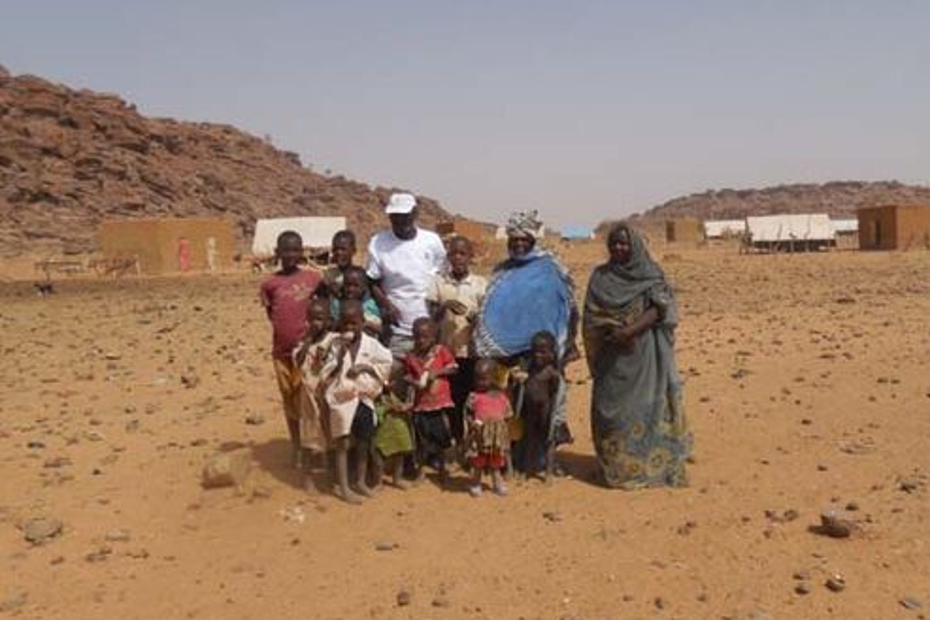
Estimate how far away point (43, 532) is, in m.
4.676
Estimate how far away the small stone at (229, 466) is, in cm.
526.2
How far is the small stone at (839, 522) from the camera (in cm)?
414.5
